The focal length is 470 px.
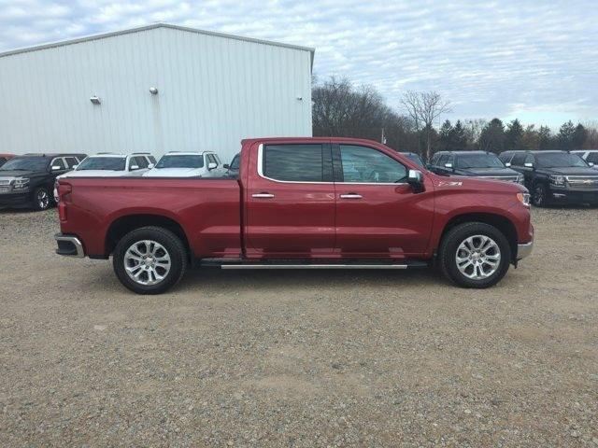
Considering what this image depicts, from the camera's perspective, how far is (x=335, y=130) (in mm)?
70812

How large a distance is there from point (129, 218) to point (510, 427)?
14.8ft

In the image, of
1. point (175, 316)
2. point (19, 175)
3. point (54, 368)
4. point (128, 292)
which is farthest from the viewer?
point (19, 175)

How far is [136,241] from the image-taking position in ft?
18.0

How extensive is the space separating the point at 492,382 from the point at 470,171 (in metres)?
10.8

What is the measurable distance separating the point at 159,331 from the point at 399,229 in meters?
2.90

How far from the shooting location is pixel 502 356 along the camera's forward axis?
3.82 m

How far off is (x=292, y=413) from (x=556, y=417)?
167 centimetres

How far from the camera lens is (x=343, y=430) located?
2855 millimetres

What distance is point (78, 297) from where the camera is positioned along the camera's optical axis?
5570 millimetres

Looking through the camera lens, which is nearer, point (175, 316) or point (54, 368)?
point (54, 368)

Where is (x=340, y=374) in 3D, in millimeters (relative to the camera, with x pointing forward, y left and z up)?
(3547, -315, -1143)

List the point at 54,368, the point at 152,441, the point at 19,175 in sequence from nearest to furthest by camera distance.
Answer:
1. the point at 152,441
2. the point at 54,368
3. the point at 19,175

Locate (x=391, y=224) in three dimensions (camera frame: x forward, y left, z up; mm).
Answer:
(5520, -1096, -6)

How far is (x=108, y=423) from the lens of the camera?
116 inches

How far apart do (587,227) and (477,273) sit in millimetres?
6224

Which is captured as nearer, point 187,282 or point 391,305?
point 391,305

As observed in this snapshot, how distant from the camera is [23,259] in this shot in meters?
7.68

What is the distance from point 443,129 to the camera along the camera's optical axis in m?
62.0

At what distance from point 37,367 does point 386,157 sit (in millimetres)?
4163

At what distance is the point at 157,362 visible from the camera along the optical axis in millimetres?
3785

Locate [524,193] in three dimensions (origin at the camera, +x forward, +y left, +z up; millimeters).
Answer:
(5695, -2745, 369)
